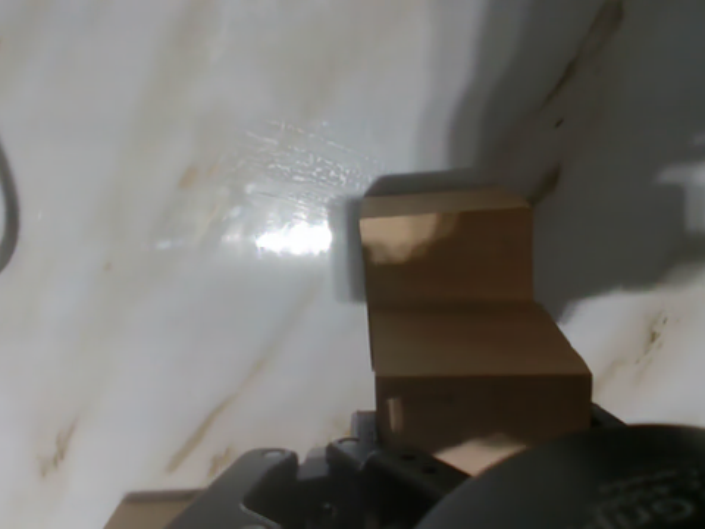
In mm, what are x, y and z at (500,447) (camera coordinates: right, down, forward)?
(42, 52, 187)

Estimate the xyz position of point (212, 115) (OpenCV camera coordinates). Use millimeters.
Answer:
(-60, -63, 283)

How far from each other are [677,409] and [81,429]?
27.9 centimetres

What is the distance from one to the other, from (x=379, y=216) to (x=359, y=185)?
0.06 metres

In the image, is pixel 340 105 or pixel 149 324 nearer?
pixel 340 105

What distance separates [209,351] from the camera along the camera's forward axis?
307 mm

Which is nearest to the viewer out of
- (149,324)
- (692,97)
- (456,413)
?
(456,413)

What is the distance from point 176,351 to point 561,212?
18.4 centimetres

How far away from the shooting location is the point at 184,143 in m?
0.29

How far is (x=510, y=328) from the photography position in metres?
0.22

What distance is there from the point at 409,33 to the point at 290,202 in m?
0.09

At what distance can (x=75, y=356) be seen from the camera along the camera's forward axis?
0.31 meters

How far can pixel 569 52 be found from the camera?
27.3cm

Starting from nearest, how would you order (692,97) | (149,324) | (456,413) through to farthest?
(456,413) → (692,97) → (149,324)

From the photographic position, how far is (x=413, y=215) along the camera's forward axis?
231mm

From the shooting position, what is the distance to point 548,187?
0.29 m

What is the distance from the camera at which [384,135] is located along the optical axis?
283 millimetres

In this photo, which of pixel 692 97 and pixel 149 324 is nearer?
pixel 692 97

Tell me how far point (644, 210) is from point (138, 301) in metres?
0.23

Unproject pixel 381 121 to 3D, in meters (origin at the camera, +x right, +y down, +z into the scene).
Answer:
(0.012, -0.061, 0.282)

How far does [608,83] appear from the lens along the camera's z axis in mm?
275

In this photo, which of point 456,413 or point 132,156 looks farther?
point 132,156
